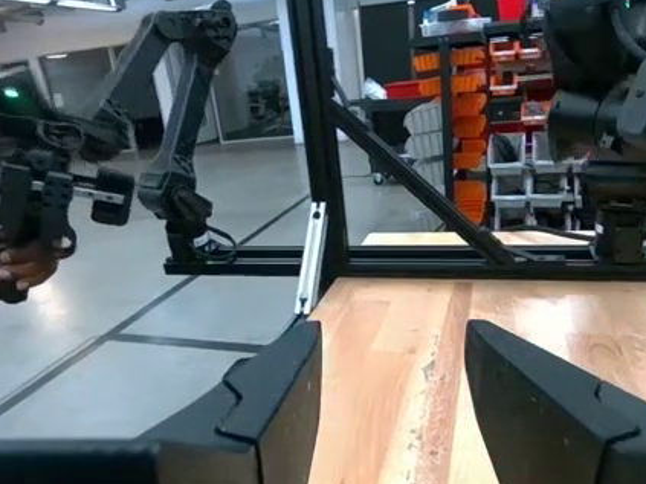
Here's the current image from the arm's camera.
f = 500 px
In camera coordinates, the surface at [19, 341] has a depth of 257.2cm.
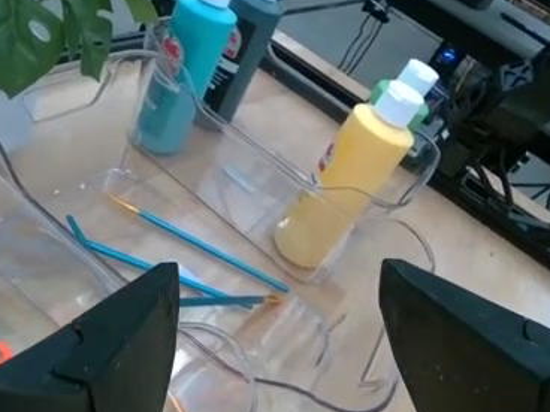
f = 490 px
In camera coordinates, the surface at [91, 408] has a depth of 5.8cm.
